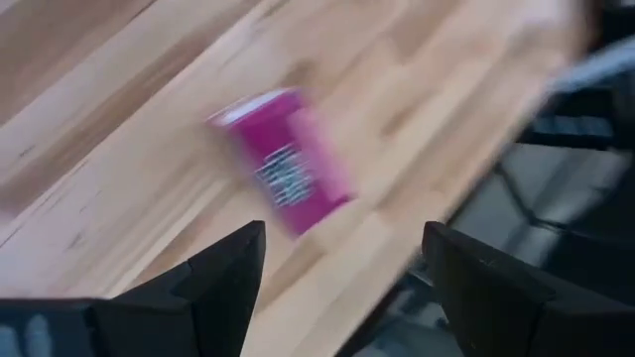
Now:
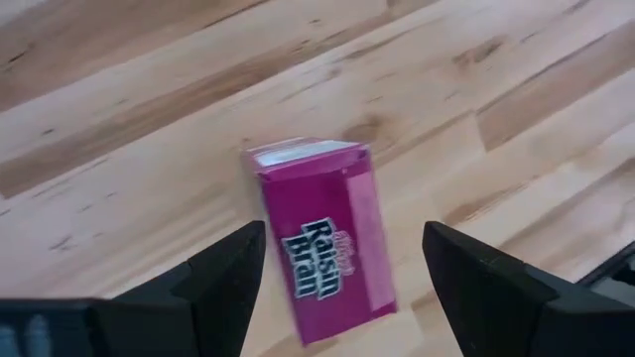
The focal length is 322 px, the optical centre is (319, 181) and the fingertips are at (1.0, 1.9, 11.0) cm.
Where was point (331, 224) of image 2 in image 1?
[288, 150]
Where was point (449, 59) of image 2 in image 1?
out of view
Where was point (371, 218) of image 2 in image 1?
[318, 140]
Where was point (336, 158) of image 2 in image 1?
[284, 101]
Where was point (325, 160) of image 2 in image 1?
[277, 103]
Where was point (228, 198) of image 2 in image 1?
[202, 165]
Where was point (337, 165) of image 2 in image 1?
[287, 106]
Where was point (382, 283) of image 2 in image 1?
[334, 182]
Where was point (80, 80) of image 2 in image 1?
[36, 98]
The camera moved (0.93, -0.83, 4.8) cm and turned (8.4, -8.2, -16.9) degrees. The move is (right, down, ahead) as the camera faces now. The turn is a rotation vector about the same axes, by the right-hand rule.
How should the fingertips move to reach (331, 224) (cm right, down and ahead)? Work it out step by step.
In image 1: (288, 150)
Lens distortion: small
With the camera's turn undone = (288, 150) rotated by (-8.4, 8.2, 16.9) degrees = (337, 196)
Parallax in y = 196 − 224 = -28 px
Pixels from centre = 196 − 181 = 15 px
Depth = (focal length × move down − pixels from centre × move ahead) ÷ parallax = (322 × (-0.83) − 15 × 4.8) ÷ (-28) = (-267.26 − 72) ÷ (-28) = -339.26 ÷ (-28) = 12.1 cm
Right of the camera = (x − centre x) × depth ÷ focal length = (331 − 319) × 12.1 ÷ 322 = 0.5 cm
Down from the camera = (y − centre y) × depth ÷ focal length = (224 − 181) × 12.1 ÷ 322 = 1.6 cm
From the fingertips = (right, down, depth) − fingertips = (0.5, 1.6, 12.1) − (1.0, 1.9, 11.0) = (-0.5, -0.3, 1.1) cm
Would the fingertips close on that exact spot? maybe
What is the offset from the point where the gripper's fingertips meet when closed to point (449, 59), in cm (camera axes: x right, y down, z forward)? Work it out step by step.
In image 1: out of view, so can't triangulate
Depth ≈ 25.9 cm
Right of the camera ≈ 10.6 cm
Down from the camera ≈ -9.9 cm
From the fingertips = (right, down, depth) − fingertips = (10.6, -9.9, 25.9) − (1.0, 1.9, 11.0) = (9.6, -11.8, 14.9) cm
Would the fingertips close on that exact spot? no
